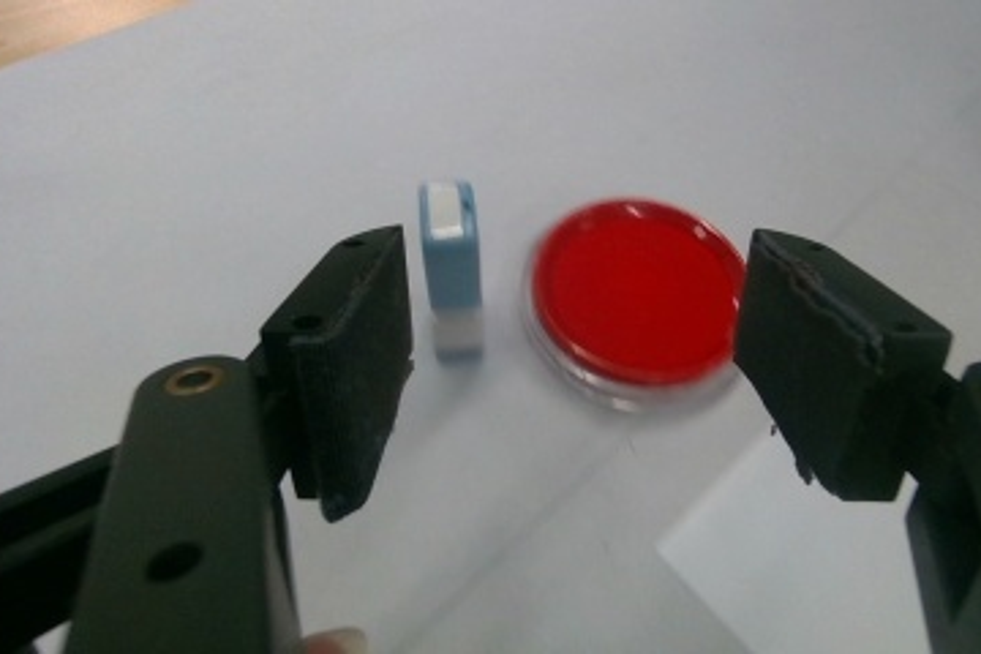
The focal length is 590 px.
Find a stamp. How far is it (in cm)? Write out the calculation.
Pixel: (450, 268)
Edge pixels: (425, 273), (477, 270)
Apparent span = √((477 - 425)² + (273 - 270)²) = 52 px
Physical span ≈ 1.5 cm
Depth = focal length · physical span / apparent span = 590 · 1.5 / 52 = 17.0 cm
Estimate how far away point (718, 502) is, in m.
0.175
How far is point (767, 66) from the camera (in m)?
0.292
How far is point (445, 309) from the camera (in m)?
0.190
